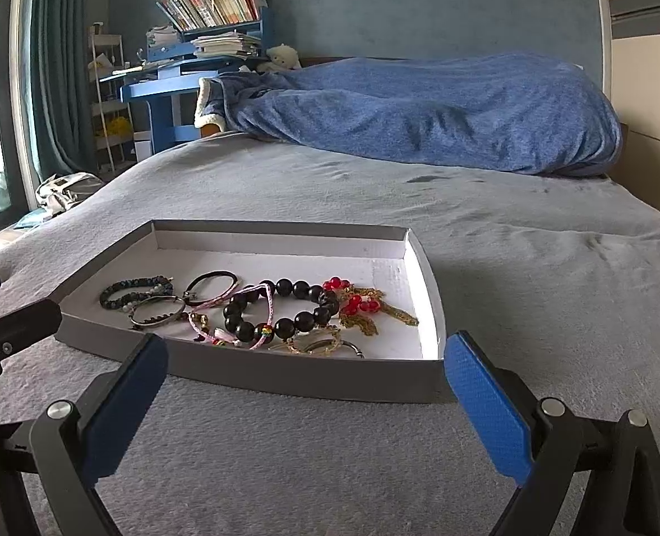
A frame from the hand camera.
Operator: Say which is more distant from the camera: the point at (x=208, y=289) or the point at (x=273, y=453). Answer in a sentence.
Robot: Between the point at (x=208, y=289) and the point at (x=273, y=453), the object deeper in the scene is the point at (x=208, y=289).
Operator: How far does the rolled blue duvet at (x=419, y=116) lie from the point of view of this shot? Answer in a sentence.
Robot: The rolled blue duvet at (x=419, y=116) lies at roughly 91.6cm from the camera.
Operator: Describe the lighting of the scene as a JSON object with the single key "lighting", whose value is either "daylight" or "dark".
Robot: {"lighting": "daylight"}
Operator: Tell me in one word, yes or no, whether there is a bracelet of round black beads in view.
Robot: Yes
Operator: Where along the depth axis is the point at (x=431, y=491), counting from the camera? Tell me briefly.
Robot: The camera is separated from the point at (x=431, y=491) by 14.0cm.
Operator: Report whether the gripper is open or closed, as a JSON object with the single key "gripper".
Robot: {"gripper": "open"}
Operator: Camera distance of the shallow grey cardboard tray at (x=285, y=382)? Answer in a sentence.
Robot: The camera is separated from the shallow grey cardboard tray at (x=285, y=382) by 19.2cm.
